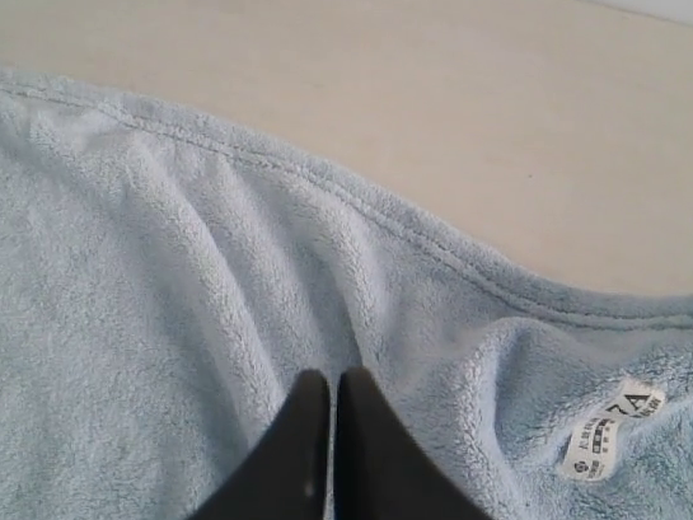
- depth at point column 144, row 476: 26.9 centimeters
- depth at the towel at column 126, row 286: 32.1 centimeters
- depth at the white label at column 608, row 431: 27.0 centimeters
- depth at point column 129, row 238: 33.8 centimeters
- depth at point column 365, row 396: 10.5 centimeters
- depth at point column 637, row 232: 34.6 centimeters
